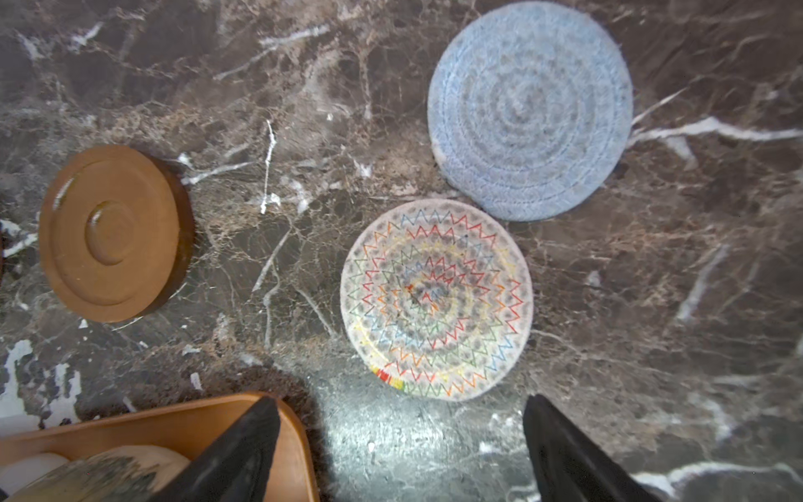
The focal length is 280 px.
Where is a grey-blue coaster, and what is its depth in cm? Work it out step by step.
Pixel: (531, 101)
Endpoints: (449, 45), (611, 170)
Apparent size = √((611 − 449)² + (170 − 45)²) = 205 px
Actual size ≈ 10.7 cm
Distance from the camera = focal length × actual size ÷ apparent size = 280 × 10.7 ÷ 205 = 14.6 cm
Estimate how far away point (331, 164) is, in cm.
17.1
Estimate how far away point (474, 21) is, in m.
0.16
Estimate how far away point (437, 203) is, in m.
0.16
